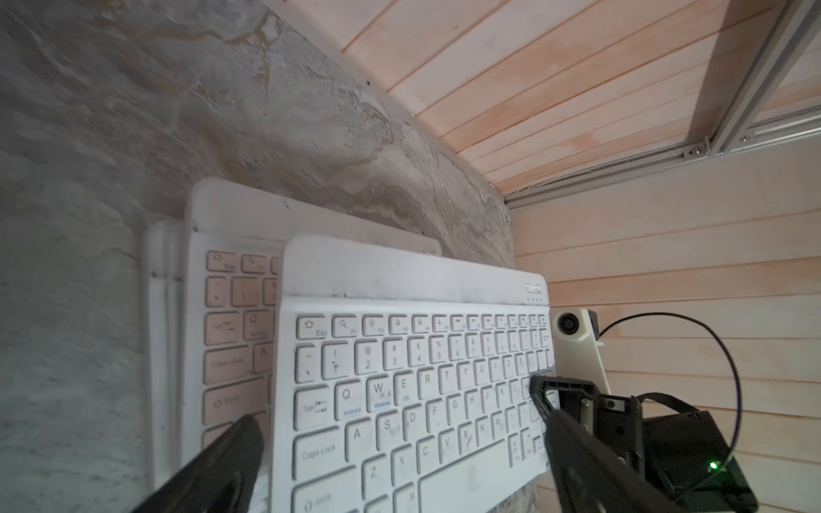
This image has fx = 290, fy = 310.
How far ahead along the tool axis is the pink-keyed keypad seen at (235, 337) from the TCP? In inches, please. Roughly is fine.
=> 2 in
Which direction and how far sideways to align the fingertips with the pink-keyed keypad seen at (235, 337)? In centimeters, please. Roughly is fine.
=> 9 cm to the left
